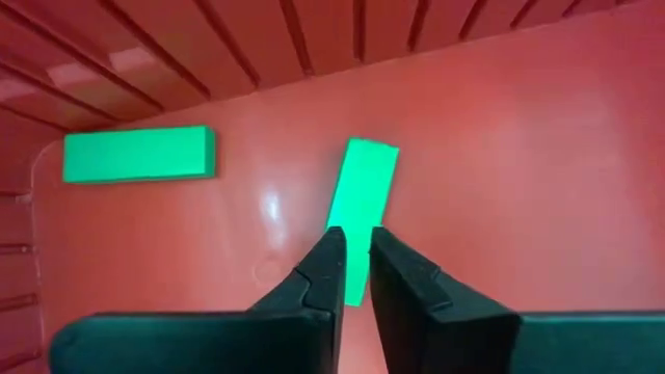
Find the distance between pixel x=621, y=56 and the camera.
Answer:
Looks like 20.0 cm.
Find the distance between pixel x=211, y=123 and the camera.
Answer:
Looks like 21.1 cm.
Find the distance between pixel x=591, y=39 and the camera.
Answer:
Looks like 20.2 cm.
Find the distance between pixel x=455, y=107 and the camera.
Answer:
Looks like 20.4 cm.
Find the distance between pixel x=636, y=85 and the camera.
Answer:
Looks like 19.7 cm.
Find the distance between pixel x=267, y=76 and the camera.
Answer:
Looks like 19.5 cm.
